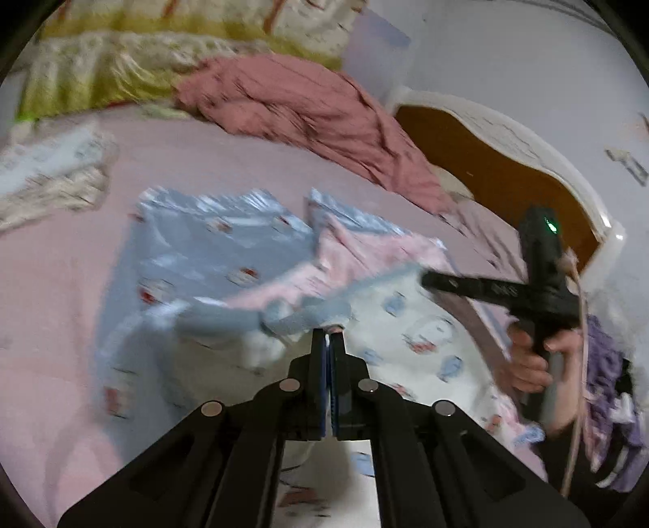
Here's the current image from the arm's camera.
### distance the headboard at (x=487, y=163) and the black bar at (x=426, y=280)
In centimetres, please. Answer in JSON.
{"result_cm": 104.6}

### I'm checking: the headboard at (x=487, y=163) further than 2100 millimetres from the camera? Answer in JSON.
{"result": false}

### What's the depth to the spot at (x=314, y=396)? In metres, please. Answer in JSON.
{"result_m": 0.076}

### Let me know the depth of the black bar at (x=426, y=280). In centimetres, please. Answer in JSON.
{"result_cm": 24.0}

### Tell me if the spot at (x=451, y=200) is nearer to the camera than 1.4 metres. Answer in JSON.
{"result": true}

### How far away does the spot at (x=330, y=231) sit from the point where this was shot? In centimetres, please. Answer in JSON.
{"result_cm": 31.2}

